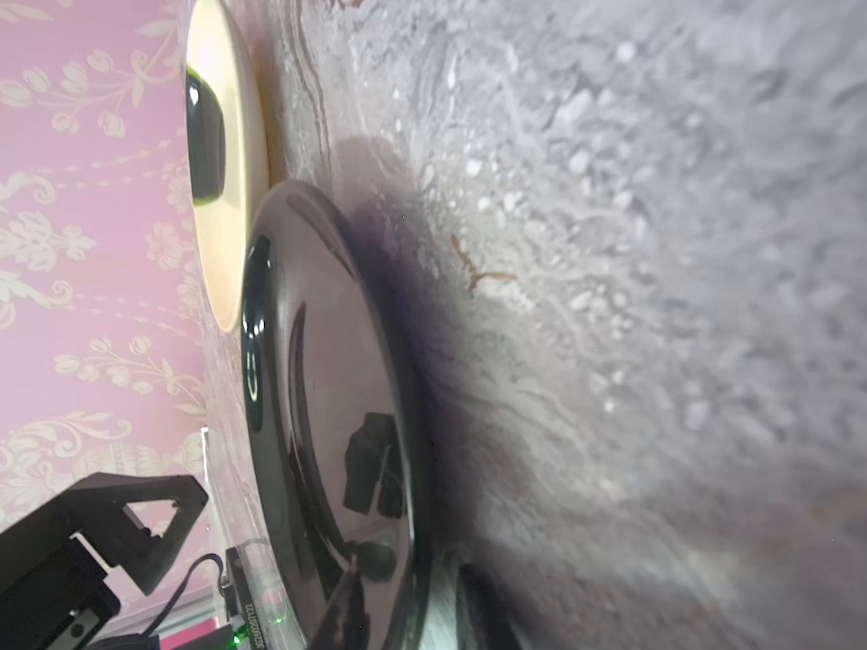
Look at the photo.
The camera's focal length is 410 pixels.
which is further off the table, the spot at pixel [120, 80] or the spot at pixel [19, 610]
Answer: spot at pixel [19, 610]
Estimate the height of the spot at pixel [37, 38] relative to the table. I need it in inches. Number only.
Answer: 4.4
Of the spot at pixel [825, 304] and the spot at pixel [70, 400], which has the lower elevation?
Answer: spot at pixel [825, 304]
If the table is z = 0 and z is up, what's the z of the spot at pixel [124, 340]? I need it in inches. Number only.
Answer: 3.0
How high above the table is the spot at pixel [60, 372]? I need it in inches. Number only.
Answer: 5.7
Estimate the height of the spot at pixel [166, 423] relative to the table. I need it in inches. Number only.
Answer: 1.7
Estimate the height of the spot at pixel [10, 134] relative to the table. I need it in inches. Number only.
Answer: 5.7
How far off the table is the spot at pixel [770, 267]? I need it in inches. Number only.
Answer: 0.0
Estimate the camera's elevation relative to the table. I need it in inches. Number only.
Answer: 2.3
